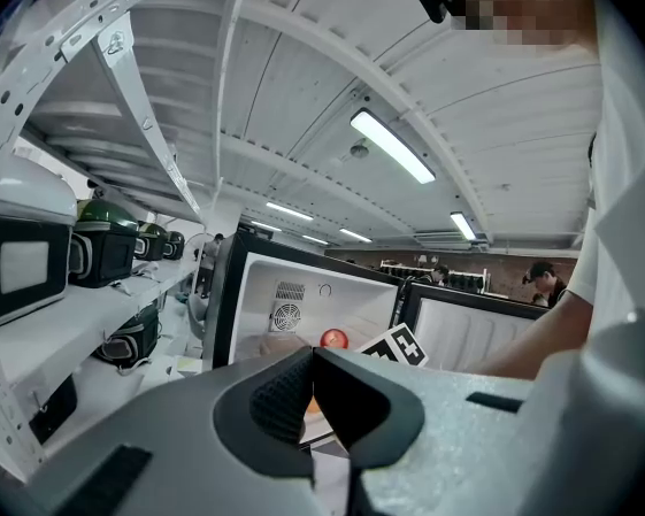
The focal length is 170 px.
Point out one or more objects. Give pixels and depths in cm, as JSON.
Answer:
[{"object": "apple", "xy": [333, 339], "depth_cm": 44.6}, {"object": "fridge", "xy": [283, 295], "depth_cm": 47.5}]

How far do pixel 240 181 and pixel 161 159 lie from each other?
3.884m

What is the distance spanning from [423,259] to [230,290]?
490.2cm

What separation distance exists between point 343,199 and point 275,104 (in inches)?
83.50

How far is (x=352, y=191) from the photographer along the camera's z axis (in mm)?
3320

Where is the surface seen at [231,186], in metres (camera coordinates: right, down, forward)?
(-2.224, -1.796, 3.818)

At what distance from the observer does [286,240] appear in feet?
14.983

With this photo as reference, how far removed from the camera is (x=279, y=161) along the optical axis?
257.6cm

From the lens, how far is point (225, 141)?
212.1 cm

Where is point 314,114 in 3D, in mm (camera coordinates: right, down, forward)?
(-64, -1624, 1649)

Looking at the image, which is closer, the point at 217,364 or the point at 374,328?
the point at 217,364

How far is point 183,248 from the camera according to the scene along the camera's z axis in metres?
1.374

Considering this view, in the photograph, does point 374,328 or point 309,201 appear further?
point 309,201

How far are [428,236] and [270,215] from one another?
13.170 feet

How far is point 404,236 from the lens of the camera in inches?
170.30

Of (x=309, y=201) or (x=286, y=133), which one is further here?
(x=309, y=201)

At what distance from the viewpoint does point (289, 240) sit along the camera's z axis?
4586mm

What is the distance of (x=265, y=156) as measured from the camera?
245.1cm
